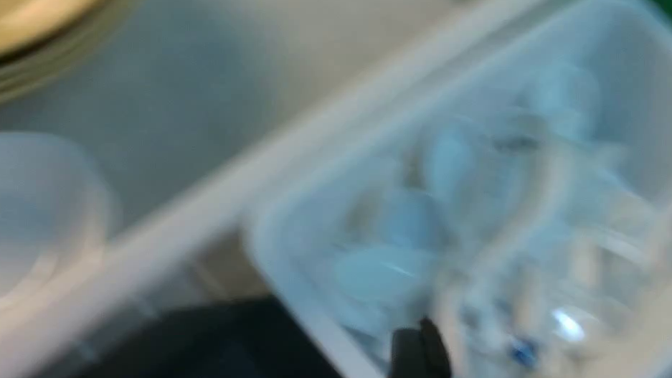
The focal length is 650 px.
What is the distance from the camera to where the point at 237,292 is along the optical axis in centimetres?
42.1

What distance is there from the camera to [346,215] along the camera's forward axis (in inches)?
14.60

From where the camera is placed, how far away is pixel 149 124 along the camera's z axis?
458 millimetres

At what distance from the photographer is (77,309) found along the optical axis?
268 millimetres

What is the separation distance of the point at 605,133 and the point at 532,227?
0.095m

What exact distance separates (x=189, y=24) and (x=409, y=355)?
1.440ft

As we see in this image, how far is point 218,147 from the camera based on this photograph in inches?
18.13

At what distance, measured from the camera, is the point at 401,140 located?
1.170 ft

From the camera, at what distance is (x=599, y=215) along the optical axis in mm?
434

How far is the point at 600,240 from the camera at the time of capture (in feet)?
1.411

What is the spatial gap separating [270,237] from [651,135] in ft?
0.896

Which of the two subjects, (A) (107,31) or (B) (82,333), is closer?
(B) (82,333)

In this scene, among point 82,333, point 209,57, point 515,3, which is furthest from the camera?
point 209,57

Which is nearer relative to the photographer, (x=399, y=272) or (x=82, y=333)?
(x=82, y=333)

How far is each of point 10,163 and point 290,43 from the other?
217 millimetres

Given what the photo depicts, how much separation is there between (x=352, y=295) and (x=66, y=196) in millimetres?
179

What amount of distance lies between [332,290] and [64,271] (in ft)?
0.499

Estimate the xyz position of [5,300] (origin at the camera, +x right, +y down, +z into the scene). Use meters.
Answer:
(-0.181, 0.061, 0.359)

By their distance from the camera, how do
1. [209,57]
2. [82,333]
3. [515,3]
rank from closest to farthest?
[82,333] → [515,3] → [209,57]

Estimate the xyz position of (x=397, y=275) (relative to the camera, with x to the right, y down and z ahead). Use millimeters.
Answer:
(36, 51, 380)

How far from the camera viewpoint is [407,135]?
358 mm

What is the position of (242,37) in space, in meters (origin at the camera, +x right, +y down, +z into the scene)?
(-0.070, -0.115, 0.498)

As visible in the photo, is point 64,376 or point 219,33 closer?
point 64,376
